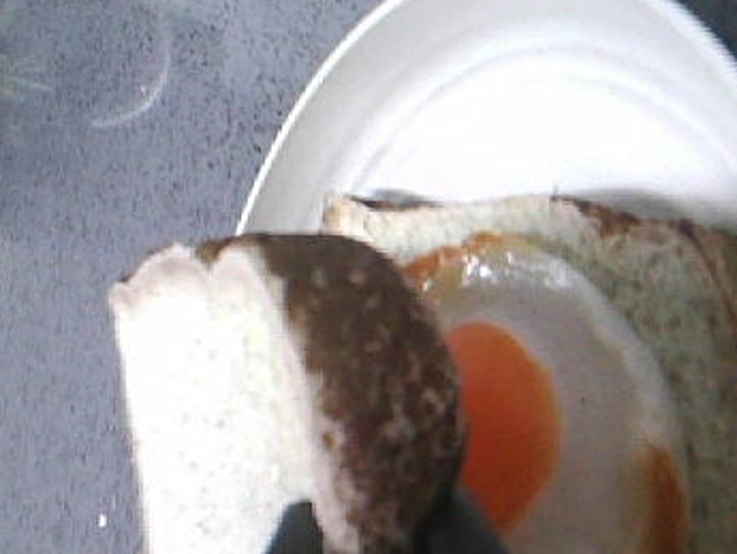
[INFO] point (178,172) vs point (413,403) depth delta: 30.3 cm.
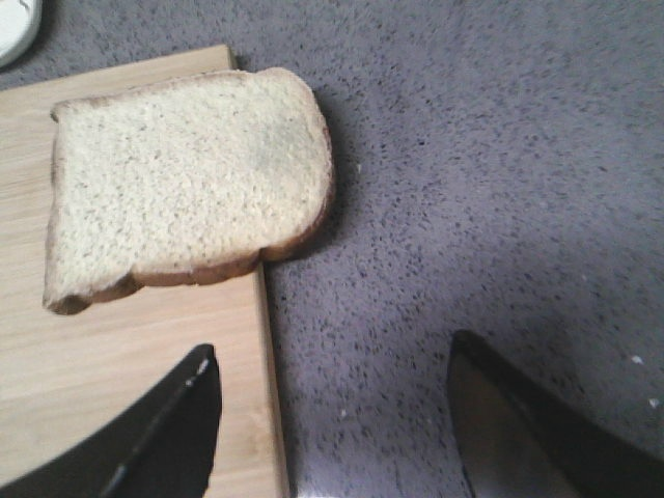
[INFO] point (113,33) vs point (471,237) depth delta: 7.9 cm.
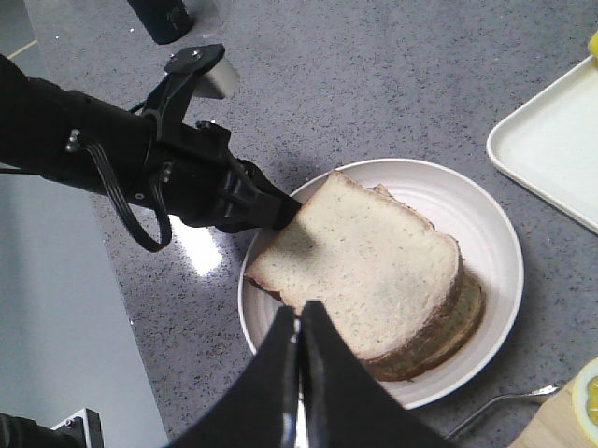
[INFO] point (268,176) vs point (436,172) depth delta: 9.3 cm.
